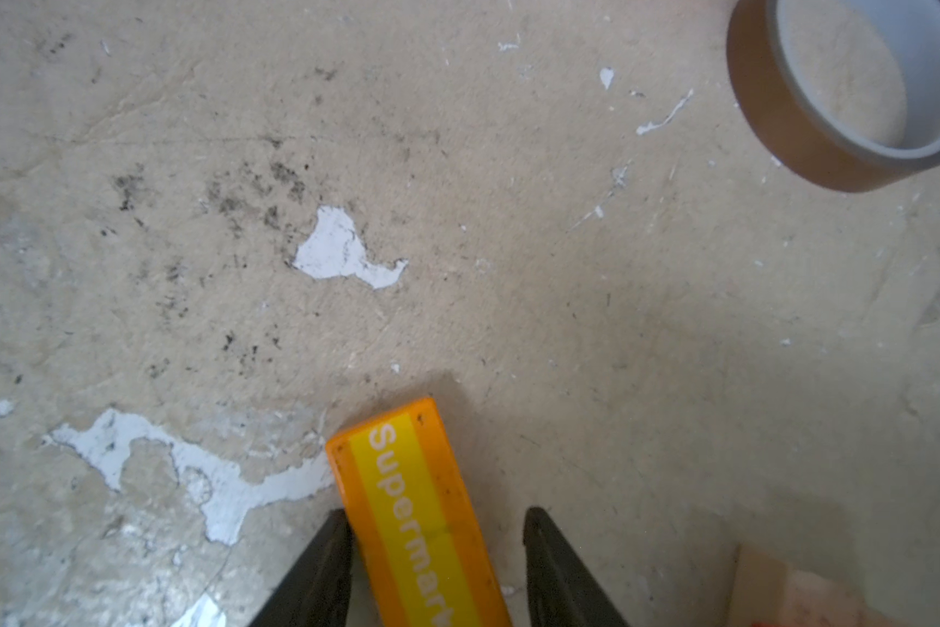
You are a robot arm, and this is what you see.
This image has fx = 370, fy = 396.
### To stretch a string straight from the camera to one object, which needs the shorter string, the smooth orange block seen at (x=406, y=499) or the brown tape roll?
the smooth orange block

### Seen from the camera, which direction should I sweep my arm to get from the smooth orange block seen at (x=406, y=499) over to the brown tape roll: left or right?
right

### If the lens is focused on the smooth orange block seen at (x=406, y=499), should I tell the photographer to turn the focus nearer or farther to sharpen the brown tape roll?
farther

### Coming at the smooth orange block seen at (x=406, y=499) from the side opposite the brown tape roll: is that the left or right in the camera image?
left

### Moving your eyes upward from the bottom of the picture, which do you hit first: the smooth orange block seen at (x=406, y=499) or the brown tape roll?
the smooth orange block

